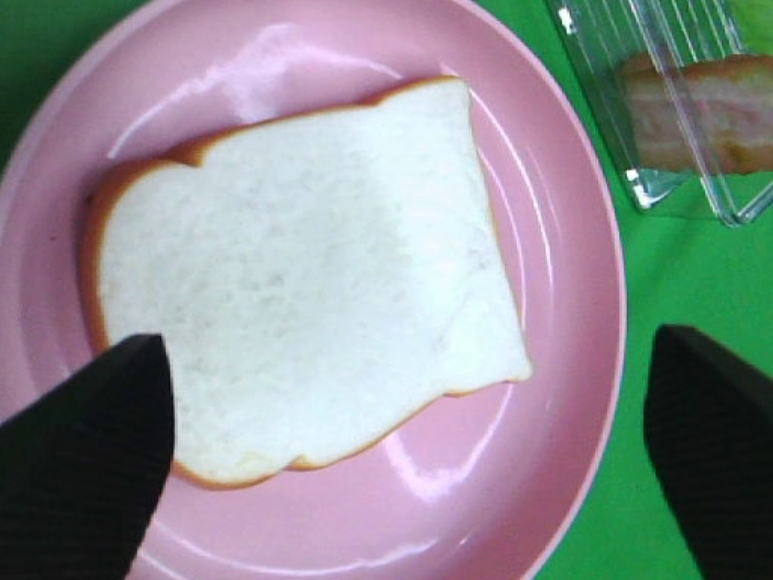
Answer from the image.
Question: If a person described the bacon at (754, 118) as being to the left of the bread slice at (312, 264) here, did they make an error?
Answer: Yes.

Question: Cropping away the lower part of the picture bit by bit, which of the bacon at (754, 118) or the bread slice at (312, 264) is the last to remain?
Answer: The bacon.

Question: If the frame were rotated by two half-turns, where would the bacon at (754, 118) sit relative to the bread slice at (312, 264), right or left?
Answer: Right.

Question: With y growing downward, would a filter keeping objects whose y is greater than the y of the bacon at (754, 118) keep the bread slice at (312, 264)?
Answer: Yes.

